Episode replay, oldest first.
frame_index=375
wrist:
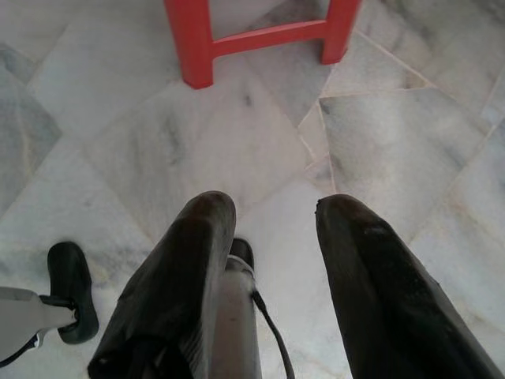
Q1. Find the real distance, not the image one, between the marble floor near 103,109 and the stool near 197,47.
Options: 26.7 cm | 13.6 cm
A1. 26.7 cm

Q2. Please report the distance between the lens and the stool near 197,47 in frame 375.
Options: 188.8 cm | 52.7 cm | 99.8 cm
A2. 52.7 cm

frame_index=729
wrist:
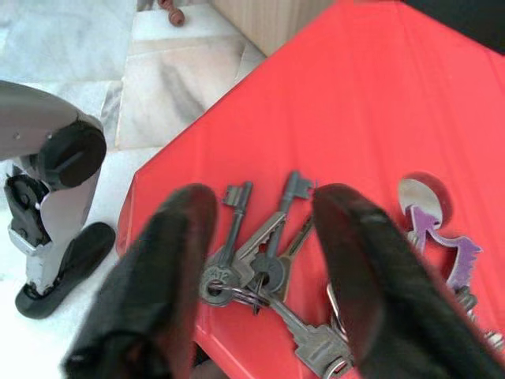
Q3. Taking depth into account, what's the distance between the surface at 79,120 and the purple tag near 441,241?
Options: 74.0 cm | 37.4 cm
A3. 37.4 cm

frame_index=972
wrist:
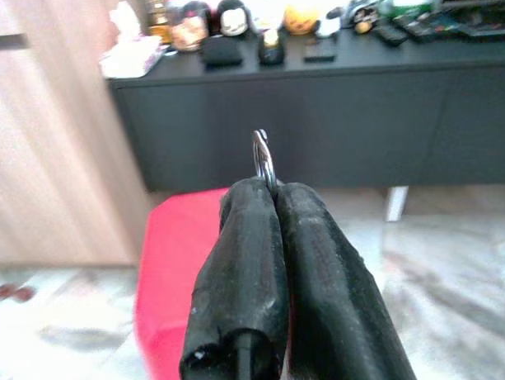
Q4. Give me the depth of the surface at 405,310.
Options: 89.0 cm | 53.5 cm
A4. 89.0 cm

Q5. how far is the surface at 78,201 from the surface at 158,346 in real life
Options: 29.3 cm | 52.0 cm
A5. 52.0 cm

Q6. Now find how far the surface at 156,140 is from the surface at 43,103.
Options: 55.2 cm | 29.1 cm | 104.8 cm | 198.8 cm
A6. 29.1 cm

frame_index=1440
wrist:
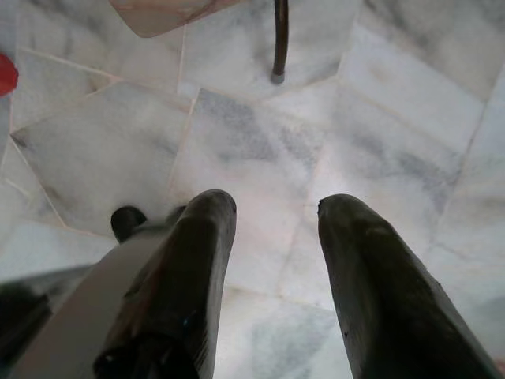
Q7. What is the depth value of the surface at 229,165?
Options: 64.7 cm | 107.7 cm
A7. 64.7 cm

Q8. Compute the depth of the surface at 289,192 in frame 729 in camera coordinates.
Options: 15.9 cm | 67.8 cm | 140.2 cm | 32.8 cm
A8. 15.9 cm

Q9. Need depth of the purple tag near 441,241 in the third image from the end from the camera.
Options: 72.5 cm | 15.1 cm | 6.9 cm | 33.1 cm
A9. 15.1 cm

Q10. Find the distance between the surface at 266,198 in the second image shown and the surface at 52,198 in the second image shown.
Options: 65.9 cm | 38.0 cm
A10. 38.0 cm

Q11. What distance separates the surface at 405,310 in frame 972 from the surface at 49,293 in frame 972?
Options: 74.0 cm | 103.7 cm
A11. 103.7 cm

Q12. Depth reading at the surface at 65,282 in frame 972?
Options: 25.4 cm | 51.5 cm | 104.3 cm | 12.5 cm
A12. 104.3 cm

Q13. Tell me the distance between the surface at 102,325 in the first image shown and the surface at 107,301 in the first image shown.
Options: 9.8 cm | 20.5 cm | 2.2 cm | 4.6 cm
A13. 4.6 cm

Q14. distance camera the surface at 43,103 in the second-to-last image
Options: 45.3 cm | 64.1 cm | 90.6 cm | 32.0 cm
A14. 64.1 cm

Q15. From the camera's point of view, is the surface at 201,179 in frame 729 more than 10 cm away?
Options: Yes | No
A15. Yes

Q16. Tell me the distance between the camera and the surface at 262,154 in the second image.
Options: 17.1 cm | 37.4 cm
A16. 17.1 cm

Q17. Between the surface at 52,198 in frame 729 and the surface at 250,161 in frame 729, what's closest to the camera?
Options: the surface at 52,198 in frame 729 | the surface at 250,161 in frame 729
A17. the surface at 250,161 in frame 729

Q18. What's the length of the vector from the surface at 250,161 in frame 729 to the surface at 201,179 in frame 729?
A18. 2.7 cm.

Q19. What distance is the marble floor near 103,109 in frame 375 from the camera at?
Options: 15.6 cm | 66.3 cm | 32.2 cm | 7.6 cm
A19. 66.3 cm

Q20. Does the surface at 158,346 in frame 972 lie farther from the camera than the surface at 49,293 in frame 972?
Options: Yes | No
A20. No

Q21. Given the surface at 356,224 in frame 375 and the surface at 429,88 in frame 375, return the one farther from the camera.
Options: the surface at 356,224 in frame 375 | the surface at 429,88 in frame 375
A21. the surface at 429,88 in frame 375

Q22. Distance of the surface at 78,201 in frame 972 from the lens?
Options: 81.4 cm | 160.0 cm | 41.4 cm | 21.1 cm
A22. 81.4 cm

